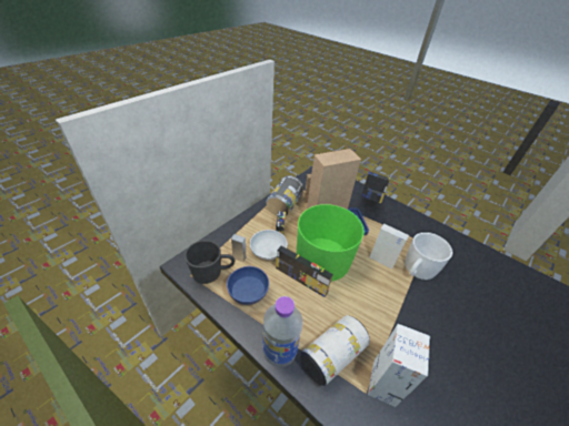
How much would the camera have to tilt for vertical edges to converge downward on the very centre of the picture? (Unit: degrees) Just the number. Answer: 47
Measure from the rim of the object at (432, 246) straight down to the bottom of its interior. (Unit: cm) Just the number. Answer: 7.4
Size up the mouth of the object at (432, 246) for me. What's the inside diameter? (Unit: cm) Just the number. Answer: 8.2
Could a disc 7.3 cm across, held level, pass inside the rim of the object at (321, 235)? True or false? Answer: True
